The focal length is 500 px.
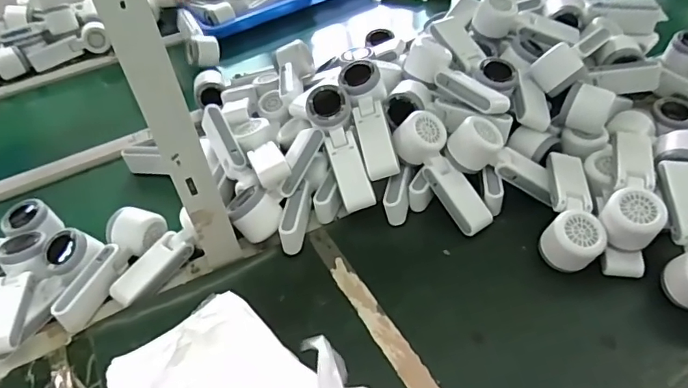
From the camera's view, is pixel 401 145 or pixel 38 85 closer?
pixel 401 145

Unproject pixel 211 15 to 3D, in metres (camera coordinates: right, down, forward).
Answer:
(-0.283, -0.381, 1.080)

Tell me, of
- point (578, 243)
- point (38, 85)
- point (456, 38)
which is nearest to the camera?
point (578, 243)

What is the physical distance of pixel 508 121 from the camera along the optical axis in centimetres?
65.3

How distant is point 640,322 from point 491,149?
0.817ft

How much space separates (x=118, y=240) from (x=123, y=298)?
0.257 feet

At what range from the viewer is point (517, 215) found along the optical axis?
640 mm

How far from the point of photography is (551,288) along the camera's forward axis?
582 mm

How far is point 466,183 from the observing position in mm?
642

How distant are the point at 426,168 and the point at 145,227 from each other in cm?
36.2

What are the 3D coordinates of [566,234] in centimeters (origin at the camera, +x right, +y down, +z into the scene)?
(24.4, 4.4, 55.4)

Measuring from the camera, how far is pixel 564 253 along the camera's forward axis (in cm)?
56.3

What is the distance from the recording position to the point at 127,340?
55.8 centimetres

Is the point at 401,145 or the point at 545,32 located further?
the point at 545,32

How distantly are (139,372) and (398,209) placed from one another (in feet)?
1.145

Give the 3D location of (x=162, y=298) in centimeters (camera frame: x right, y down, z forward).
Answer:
(-21.1, 12.1, 58.6)

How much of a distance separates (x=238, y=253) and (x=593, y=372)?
0.404 meters

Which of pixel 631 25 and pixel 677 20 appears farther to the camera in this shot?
pixel 677 20

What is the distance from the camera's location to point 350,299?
0.580 m

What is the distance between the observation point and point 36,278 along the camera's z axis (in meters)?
0.611

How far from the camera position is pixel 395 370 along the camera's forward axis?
51.3cm

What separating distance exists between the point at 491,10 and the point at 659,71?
251mm

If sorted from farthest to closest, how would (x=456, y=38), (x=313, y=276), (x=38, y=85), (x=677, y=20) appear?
(x=677, y=20) > (x=38, y=85) > (x=456, y=38) > (x=313, y=276)
